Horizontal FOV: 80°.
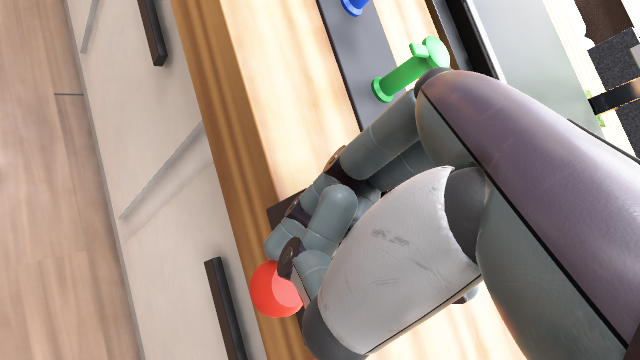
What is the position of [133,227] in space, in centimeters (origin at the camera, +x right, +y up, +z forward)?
(-42.9, -10.9, 87.6)

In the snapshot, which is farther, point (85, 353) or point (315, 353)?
point (85, 353)

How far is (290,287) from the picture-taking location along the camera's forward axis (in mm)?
180

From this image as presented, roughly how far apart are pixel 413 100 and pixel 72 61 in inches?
50.05

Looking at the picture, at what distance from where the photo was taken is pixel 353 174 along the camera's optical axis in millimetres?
160

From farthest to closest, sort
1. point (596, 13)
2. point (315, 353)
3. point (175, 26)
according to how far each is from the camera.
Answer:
point (596, 13), point (175, 26), point (315, 353)

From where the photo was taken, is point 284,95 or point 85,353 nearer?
point 284,95

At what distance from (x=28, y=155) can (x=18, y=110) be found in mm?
126

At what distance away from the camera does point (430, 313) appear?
9.1cm

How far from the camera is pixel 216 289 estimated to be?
1.641 ft

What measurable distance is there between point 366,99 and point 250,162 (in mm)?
151

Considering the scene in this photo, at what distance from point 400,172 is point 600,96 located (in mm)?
970

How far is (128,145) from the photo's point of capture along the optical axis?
0.778m

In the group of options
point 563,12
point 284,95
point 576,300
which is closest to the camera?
point 576,300

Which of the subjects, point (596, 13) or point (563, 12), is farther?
point (596, 13)

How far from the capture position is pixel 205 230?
1.793 ft

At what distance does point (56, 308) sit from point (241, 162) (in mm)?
857

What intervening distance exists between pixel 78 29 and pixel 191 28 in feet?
2.677

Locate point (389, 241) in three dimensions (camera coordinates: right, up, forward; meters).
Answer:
(0.016, -0.014, 0.086)

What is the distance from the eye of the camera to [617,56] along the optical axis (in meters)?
1.481

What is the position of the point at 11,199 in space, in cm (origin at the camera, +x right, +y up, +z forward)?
(-74.4, -4.7, 91.9)

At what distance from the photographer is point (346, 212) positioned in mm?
144

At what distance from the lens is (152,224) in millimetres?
724
